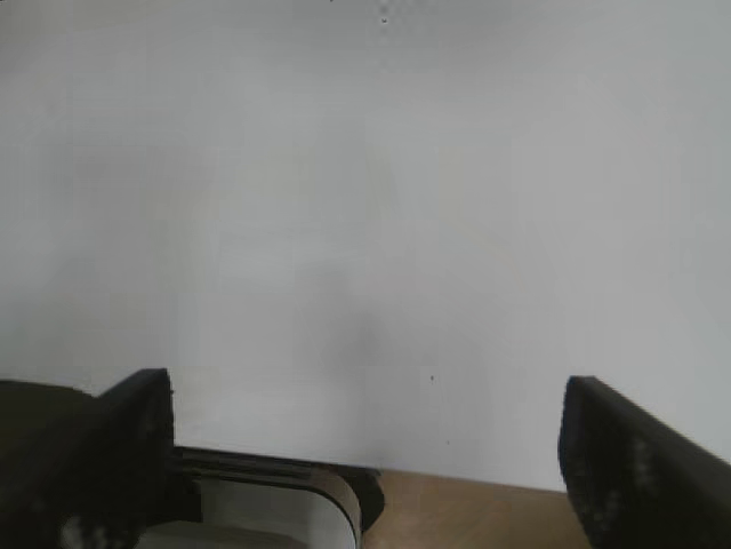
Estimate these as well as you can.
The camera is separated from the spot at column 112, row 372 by 0.32 m.
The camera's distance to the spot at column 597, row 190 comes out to 0.35 m.
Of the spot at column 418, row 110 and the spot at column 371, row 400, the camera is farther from the spot at column 418, row 110.
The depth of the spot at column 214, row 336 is 0.32 m.
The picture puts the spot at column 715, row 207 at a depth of 0.34 m.
